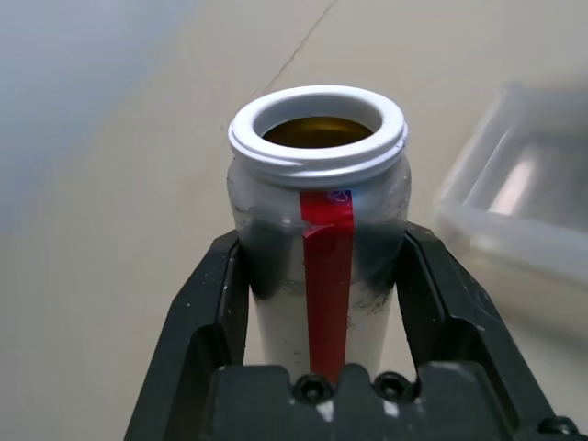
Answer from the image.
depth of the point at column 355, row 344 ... 11.0 cm.
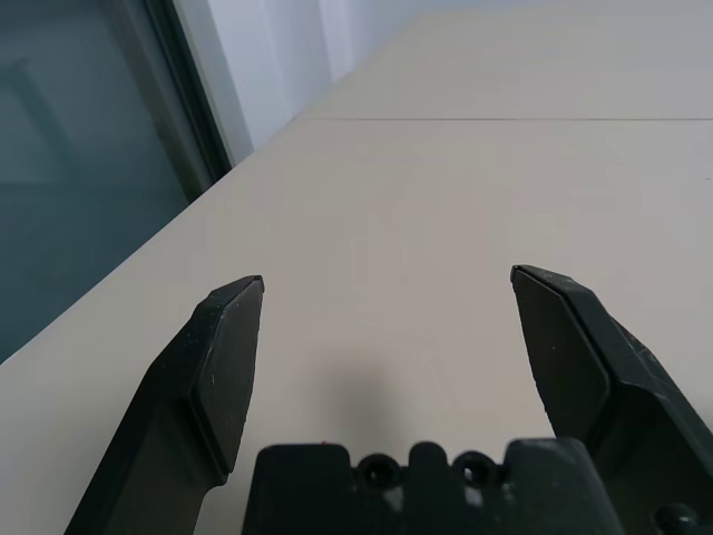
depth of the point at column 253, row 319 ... 11.4 cm.
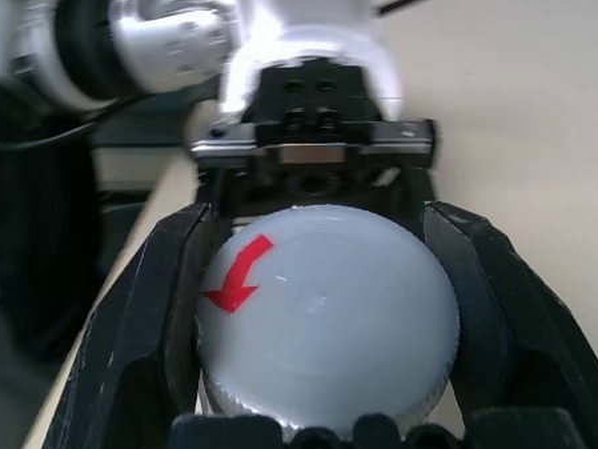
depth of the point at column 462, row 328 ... 10.5 cm.
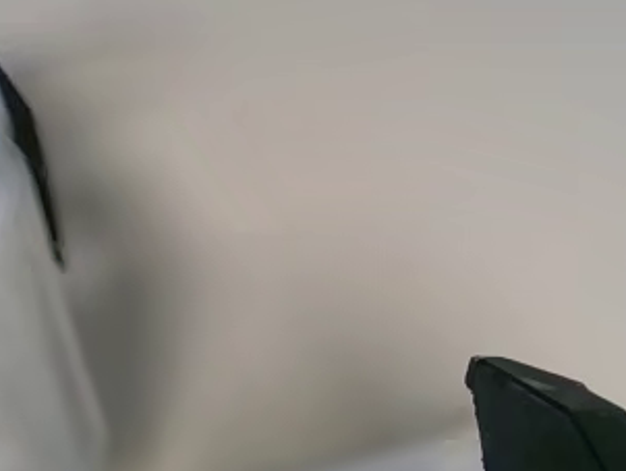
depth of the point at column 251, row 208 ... 36.6 cm.
